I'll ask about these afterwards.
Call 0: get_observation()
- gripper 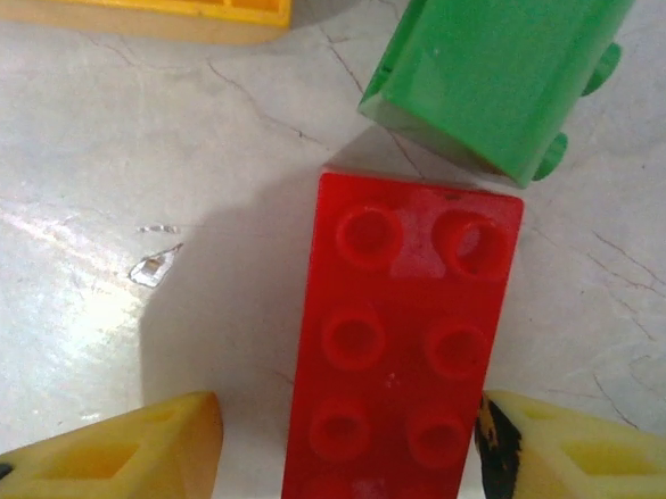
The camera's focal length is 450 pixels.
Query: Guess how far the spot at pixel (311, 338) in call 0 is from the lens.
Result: Approximately 7.4 centimetres
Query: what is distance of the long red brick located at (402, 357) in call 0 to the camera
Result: Approximately 7.4 centimetres
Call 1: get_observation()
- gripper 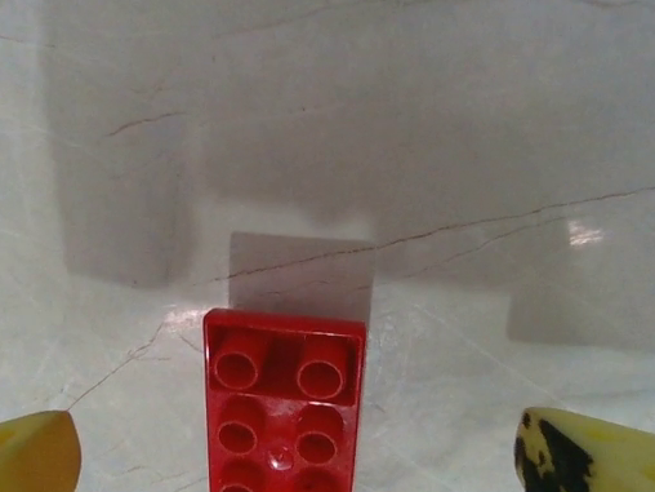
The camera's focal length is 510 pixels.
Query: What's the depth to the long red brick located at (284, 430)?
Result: Approximately 10.7 centimetres
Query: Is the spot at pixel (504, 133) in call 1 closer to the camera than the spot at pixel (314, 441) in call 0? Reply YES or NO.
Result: NO
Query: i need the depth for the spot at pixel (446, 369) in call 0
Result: Approximately 7.4 centimetres
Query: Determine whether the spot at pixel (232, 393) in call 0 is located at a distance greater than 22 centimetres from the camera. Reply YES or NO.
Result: NO
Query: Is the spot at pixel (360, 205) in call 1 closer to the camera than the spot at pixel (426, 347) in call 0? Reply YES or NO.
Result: NO
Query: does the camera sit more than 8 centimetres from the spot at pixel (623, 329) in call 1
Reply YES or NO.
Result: YES
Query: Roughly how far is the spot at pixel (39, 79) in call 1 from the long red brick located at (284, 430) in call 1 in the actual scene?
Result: Approximately 9.1 centimetres
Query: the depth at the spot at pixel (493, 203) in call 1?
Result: Approximately 10.4 centimetres
